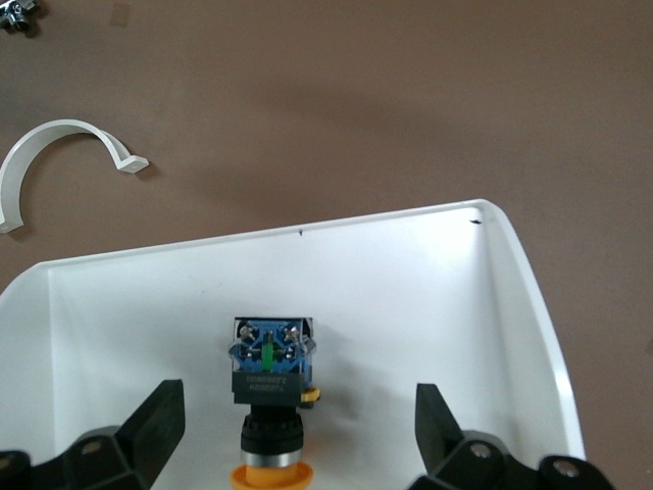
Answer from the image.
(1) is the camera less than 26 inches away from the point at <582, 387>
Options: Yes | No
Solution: Yes
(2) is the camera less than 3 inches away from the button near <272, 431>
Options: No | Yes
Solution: No
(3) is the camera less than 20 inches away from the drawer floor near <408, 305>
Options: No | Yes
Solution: Yes
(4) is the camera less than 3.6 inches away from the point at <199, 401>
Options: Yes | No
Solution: No
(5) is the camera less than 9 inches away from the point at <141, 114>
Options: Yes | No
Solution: No
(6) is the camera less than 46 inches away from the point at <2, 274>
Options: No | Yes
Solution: Yes
